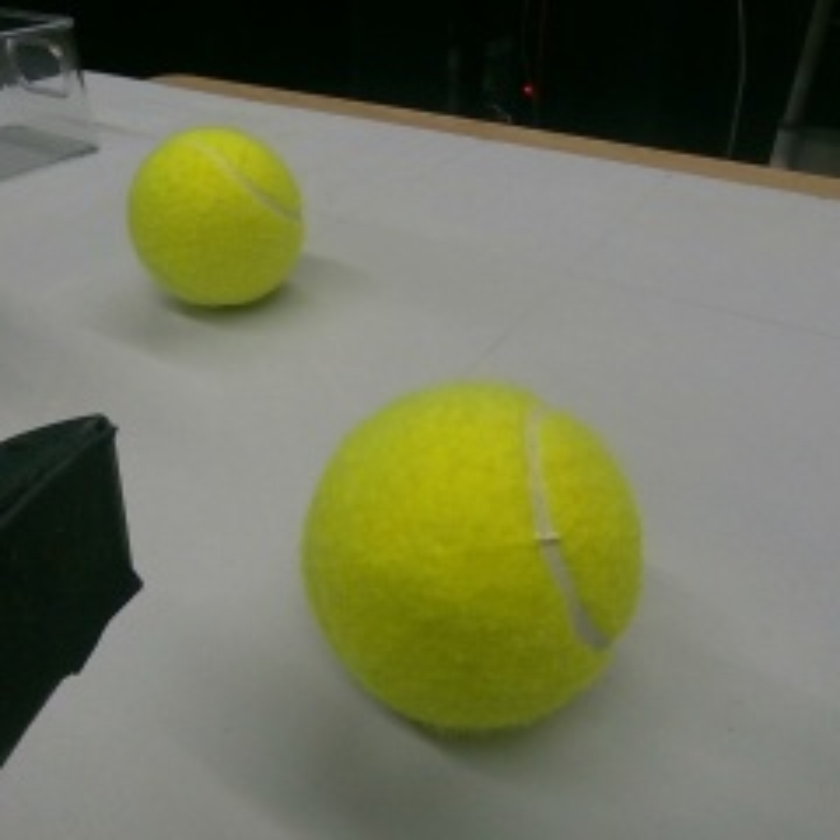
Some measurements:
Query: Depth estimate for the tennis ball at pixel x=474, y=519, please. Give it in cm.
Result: 12.2cm
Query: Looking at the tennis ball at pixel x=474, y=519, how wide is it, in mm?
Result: 59mm
